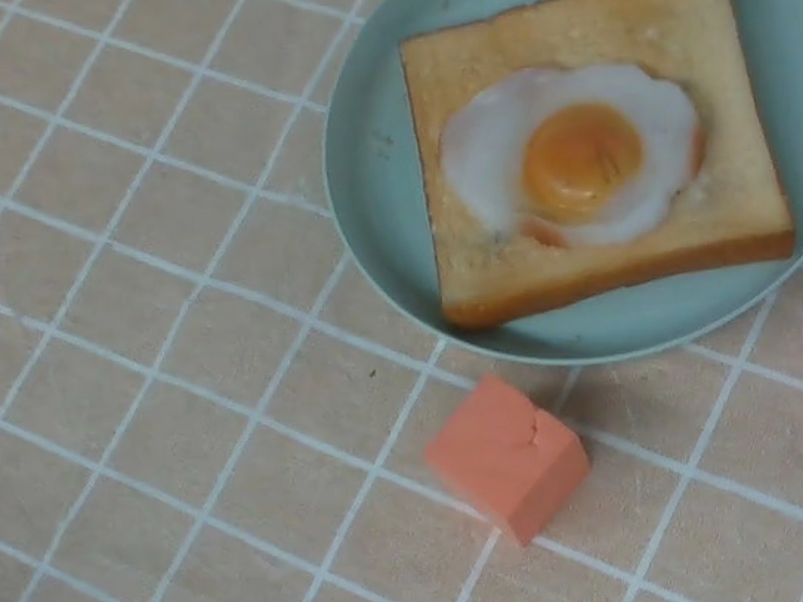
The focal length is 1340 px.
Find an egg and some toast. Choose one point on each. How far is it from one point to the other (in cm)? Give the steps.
Egg: pixel (577, 157), depth ≈ 43.8 cm
Toast: pixel (732, 207), depth ≈ 42.9 cm
Difference in the image plane ≈ 5.2 cm
Depth difference = 43.8 − 42.9 = 0.9 cm
Distance = √(difference in the image plane² + depth difference²) = √(5.2² + 0.9²) = 5.3 cm
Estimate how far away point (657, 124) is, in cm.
44.1
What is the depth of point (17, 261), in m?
0.521
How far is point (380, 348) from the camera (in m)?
0.469
